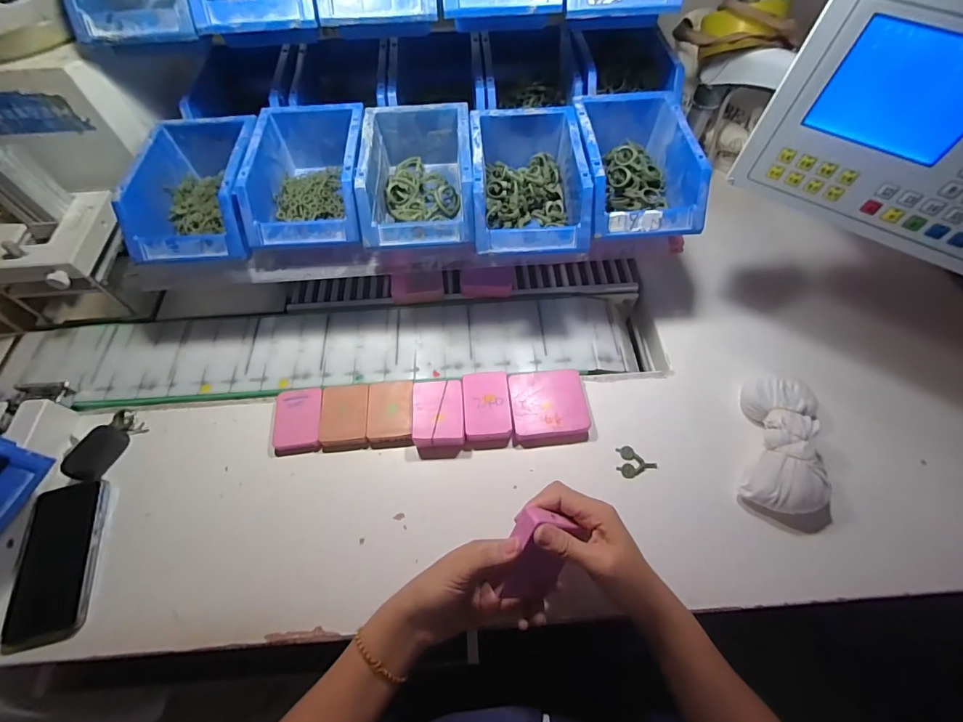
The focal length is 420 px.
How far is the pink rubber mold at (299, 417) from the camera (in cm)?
49.4
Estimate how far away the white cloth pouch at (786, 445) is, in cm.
45.3
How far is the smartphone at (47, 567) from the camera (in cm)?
42.9
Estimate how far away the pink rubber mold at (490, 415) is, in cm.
49.2
